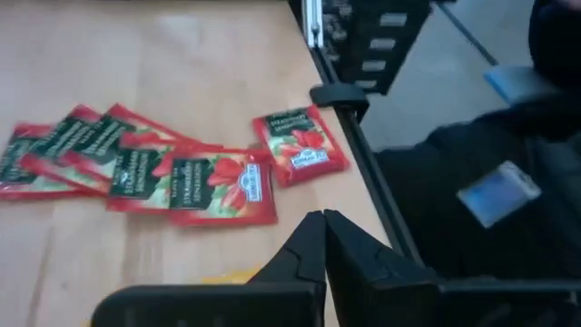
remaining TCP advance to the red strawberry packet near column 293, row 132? 6.4in
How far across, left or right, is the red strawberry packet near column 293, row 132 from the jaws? 0.4in to the left
